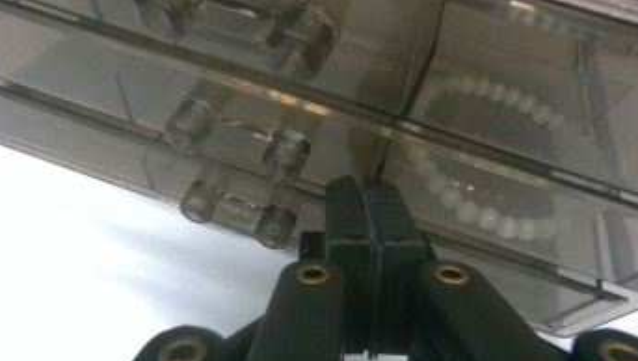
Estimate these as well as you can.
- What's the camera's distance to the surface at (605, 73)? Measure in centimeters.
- 6.8 cm
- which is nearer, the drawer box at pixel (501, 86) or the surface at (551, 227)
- the drawer box at pixel (501, 86)
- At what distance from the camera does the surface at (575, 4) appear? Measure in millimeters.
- 62 mm
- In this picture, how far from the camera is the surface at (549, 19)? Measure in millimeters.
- 64 mm
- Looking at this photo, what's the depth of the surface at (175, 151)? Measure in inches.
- 4.8 in
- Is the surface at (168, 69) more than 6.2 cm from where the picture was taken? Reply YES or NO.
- YES
